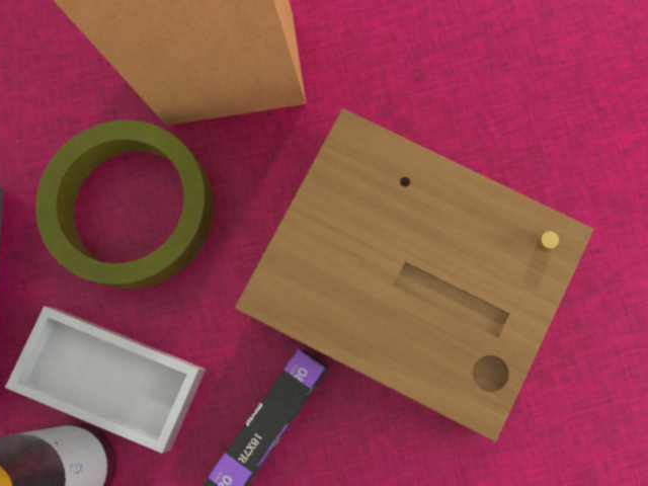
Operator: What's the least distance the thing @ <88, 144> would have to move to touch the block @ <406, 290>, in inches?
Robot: 1.9
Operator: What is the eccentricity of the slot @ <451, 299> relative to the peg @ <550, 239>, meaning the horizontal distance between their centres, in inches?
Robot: 2.4
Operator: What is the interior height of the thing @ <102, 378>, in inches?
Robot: 0.4
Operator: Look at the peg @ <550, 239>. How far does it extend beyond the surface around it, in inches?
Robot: 0.5
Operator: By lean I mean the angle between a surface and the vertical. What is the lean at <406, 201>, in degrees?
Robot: 90
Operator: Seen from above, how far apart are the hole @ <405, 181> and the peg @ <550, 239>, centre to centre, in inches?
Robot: 3.3
